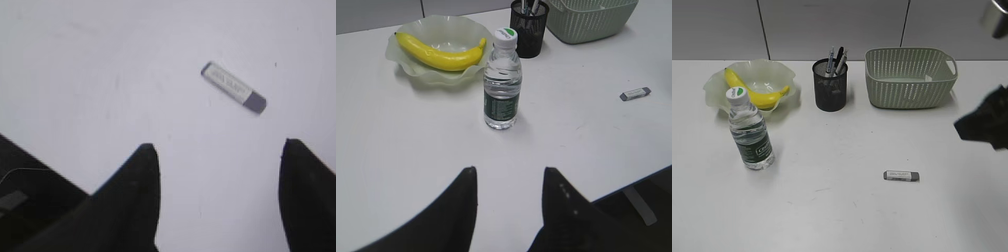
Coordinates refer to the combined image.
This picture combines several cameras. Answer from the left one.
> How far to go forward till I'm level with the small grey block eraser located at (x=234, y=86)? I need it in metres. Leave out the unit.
0.204
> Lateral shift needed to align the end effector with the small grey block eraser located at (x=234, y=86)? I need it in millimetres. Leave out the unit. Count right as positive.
16
